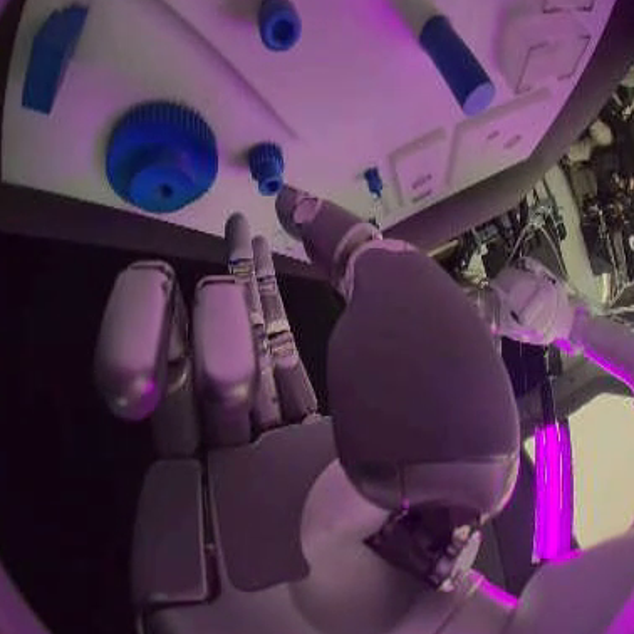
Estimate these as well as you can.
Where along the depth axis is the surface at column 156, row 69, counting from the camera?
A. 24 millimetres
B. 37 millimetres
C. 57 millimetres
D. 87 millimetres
C
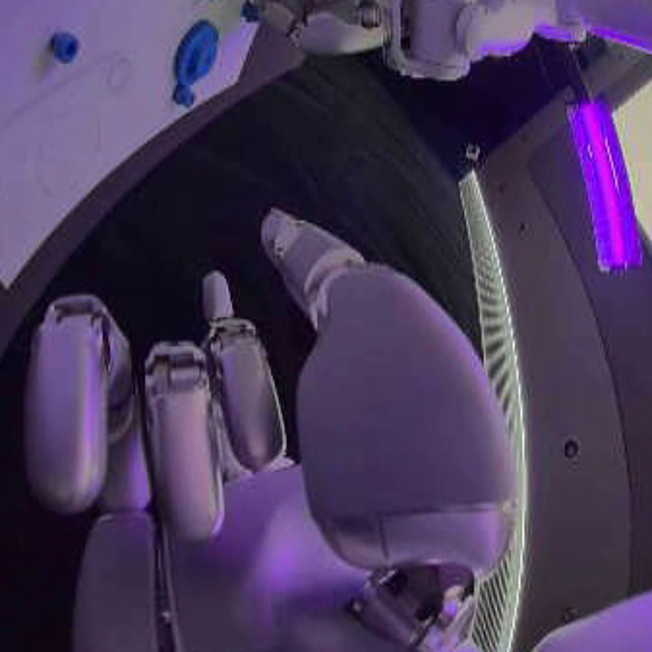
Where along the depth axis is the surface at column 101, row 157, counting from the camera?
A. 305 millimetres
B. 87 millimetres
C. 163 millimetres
C
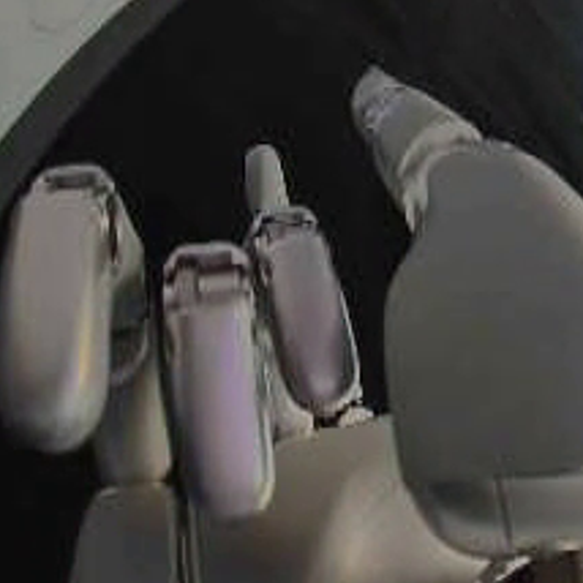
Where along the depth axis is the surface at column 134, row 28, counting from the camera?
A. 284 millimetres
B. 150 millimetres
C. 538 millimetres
A
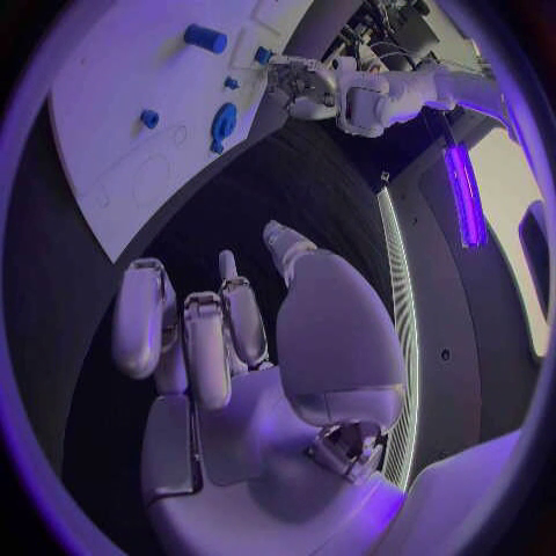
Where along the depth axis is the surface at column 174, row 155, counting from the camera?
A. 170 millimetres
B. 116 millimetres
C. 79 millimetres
A
